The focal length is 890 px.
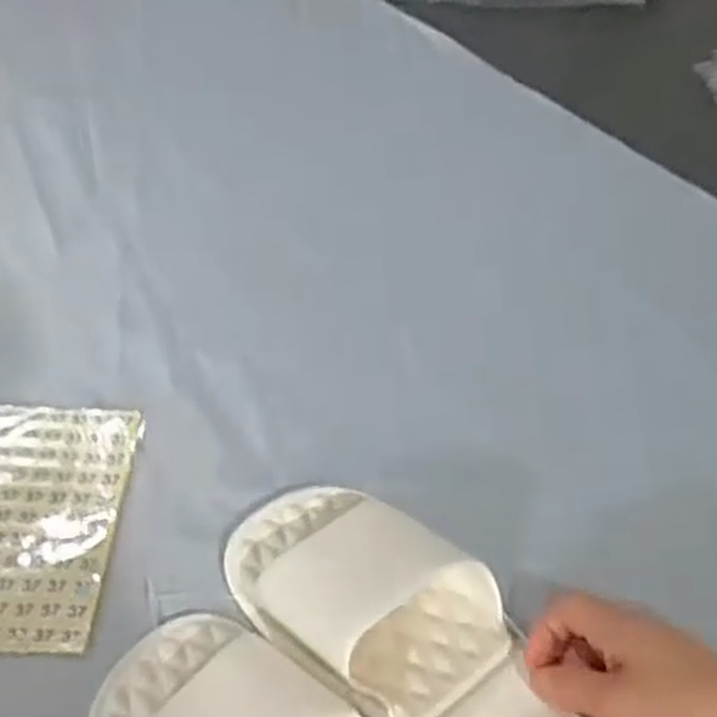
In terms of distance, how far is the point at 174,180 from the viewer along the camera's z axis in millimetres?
721

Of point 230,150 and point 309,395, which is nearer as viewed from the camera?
point 309,395

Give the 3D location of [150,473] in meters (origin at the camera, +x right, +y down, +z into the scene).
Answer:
(-0.123, 0.069, 0.524)

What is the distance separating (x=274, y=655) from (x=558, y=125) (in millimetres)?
538

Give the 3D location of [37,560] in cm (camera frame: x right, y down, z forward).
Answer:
(-17.5, 11.1, 48.3)

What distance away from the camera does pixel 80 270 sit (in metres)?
0.646

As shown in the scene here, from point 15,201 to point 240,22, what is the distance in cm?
32.2

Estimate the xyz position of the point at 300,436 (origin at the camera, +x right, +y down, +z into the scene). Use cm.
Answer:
(-3.5, 4.9, 54.6)

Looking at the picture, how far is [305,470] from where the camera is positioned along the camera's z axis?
1.737 feet

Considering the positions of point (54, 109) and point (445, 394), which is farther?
point (54, 109)

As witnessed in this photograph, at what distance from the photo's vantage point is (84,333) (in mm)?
601

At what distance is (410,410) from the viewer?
56.7cm

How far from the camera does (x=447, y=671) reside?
1.421 feet

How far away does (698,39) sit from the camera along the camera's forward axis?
1.036m

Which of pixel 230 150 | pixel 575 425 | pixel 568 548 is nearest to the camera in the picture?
pixel 568 548

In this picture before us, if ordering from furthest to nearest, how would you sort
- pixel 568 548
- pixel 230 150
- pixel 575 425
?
pixel 230 150, pixel 575 425, pixel 568 548

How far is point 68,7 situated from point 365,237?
1.468 feet

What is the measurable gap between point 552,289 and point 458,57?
34.3cm

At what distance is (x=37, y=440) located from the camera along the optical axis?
1.764 feet

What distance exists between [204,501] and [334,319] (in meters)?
0.163

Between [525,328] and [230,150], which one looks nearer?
[525,328]

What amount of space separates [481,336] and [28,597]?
0.322 m

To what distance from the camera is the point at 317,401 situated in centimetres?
56.4
